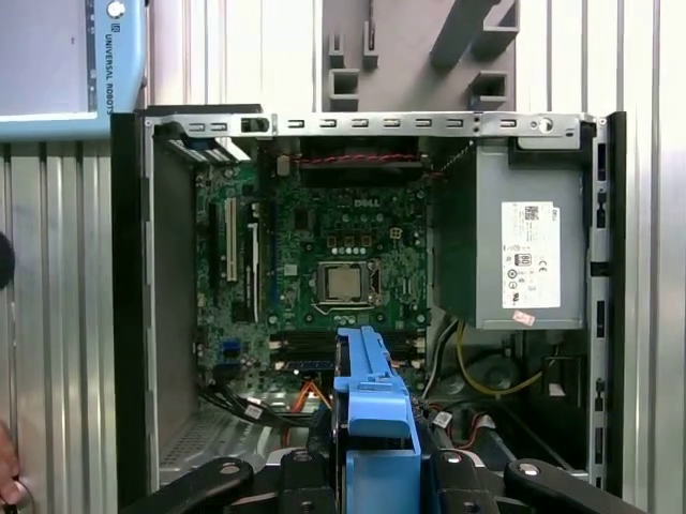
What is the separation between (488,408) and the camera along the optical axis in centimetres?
42.9

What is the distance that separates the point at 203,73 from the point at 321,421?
0.433 m

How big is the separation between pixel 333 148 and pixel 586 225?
0.190m

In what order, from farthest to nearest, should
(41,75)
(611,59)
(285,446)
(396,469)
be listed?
1. (611,59)
2. (41,75)
3. (285,446)
4. (396,469)

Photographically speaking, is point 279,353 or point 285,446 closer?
point 285,446

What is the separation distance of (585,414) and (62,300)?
1.701 feet

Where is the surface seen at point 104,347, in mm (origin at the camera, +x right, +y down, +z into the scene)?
(-264, 94, 469)

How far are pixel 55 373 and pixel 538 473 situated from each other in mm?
523

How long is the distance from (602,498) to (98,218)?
50.3 cm

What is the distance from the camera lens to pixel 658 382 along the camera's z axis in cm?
46.9

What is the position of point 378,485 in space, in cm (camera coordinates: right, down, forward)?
(1.1, 6.3, 12.0)

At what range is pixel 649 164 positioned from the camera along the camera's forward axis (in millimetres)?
464

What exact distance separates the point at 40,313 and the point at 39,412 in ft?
0.369

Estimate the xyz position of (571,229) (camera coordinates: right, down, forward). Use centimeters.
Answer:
(16.8, -2.4, 30.7)

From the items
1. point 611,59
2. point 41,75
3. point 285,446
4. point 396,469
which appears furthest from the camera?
point 611,59

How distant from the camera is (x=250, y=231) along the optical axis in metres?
0.382

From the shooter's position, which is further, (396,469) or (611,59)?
(611,59)

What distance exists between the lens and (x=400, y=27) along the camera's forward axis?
0.449 meters

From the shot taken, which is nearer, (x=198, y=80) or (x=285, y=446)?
(x=285, y=446)

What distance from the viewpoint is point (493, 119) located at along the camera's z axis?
293mm

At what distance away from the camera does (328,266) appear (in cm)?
44.4

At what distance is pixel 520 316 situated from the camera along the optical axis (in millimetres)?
309

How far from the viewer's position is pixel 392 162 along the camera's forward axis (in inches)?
12.01
